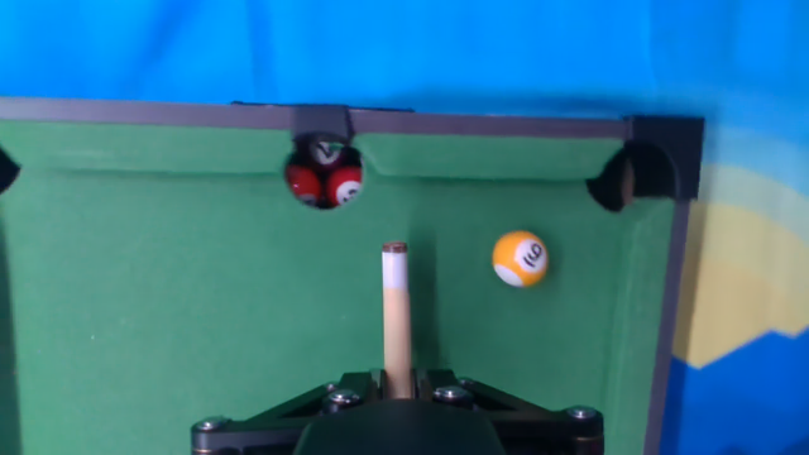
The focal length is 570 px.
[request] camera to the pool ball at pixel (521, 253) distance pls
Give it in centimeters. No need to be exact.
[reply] About 26 centimeters.
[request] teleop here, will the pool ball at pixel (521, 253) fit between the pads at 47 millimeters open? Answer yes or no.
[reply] Yes.
